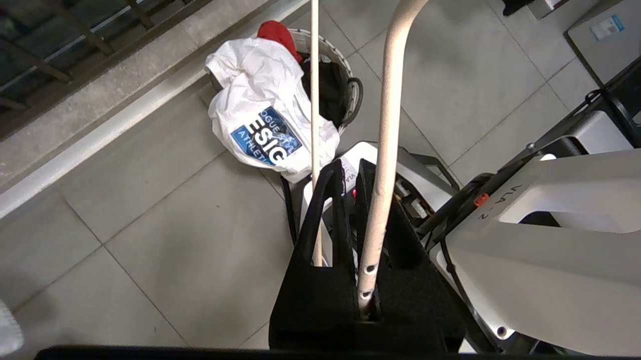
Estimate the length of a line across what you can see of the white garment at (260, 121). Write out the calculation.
True span ≈ 33.9 cm
Endpoints: (255, 38), (263, 167)
Span in pixels = √((263 − 255)² + (167 − 38)²) = 129 px
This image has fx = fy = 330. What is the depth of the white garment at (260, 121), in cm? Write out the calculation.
Distance = focal length × true span / span in pixels = 330 × 33.9 / 129 = 86.7 cm
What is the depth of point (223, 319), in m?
1.230
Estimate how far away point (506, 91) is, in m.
1.389
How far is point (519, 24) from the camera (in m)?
1.399
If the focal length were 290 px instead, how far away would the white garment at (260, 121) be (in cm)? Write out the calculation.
Distance = focal length × true span / span in pixels = 290 × 33.9 / 129 = 76.2 cm
